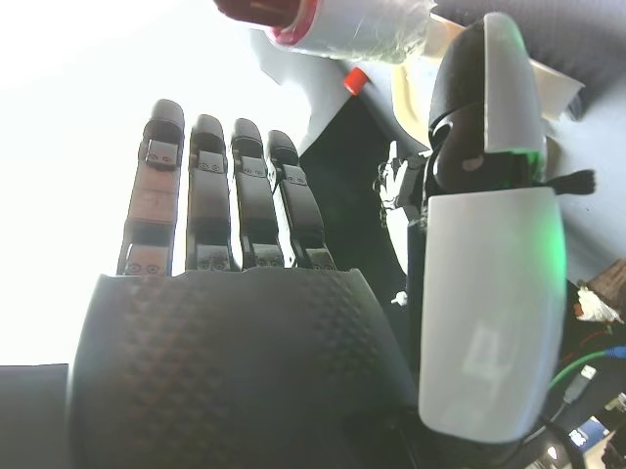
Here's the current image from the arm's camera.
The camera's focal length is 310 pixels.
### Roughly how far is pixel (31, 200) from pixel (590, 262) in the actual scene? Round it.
Somewhere around 83cm.

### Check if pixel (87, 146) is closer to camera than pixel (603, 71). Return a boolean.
false

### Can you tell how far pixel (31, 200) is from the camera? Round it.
That's 46cm.

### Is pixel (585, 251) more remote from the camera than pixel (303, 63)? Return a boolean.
false

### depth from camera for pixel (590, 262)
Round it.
About 42cm from the camera.

